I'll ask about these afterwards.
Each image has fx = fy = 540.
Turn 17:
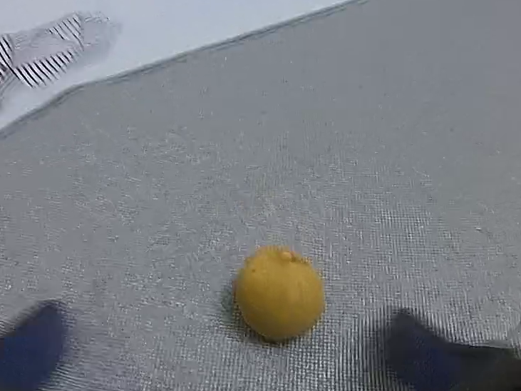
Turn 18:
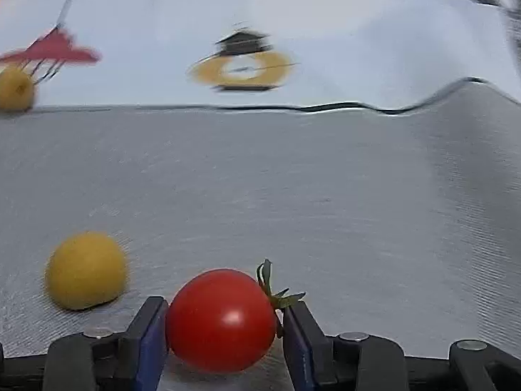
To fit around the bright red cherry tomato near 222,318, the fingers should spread three centimetres.
